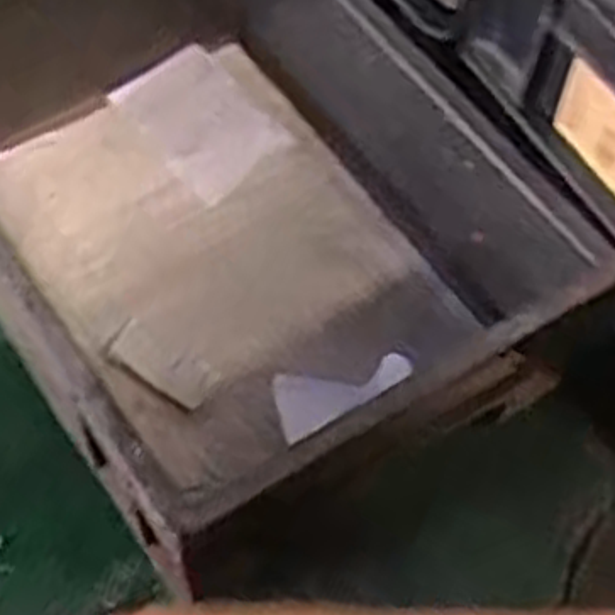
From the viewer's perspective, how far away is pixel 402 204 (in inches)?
26.83

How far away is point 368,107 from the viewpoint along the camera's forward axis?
0.654m

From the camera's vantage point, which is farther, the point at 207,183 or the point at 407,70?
the point at 207,183

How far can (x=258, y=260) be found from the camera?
0.679 metres

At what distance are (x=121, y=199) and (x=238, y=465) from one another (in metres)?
0.189

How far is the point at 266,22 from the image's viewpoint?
0.703 metres

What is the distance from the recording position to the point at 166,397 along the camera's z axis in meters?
0.622

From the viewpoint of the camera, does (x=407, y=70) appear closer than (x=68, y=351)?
No

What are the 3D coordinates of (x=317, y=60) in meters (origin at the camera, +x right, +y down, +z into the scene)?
(0.005, -0.142, 0.680)

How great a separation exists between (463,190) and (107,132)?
0.759 ft

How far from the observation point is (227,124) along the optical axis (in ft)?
2.324

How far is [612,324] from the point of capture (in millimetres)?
576

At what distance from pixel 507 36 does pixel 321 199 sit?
16.0 cm

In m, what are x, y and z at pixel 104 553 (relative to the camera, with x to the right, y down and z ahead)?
(-0.102, 0.123, 0.570)

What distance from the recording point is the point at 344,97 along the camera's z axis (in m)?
0.675

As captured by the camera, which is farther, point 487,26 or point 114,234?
point 114,234

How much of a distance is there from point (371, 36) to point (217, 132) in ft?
0.415

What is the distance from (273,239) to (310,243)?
22 millimetres

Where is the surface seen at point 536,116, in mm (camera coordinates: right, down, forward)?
(112, -93, 584)

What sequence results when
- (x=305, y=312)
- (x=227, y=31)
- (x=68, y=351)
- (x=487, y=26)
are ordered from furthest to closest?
(x=227, y=31) → (x=305, y=312) → (x=487, y=26) → (x=68, y=351)

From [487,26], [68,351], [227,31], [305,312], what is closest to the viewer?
[68,351]

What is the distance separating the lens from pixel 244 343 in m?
0.642

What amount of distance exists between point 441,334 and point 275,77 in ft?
0.673
